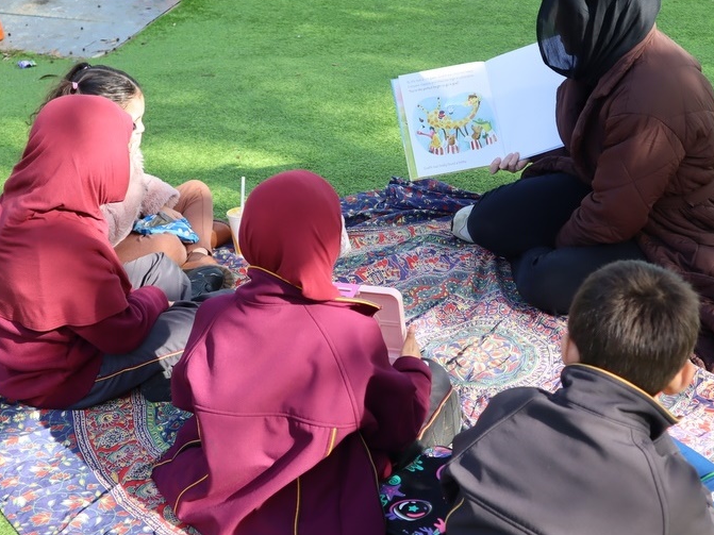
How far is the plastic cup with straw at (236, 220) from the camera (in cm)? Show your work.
Edge pixels: (241, 176), (235, 253)
Physical size ~ 36.0 cm
Apparent size = sqrt((241 - 235)**2 + (253 - 176)**2) = 77 px
Focal length ~ 850 px
Distance = focal length * physical size / apparent size = 850 * 36.0 / 77 = 397.4 cm
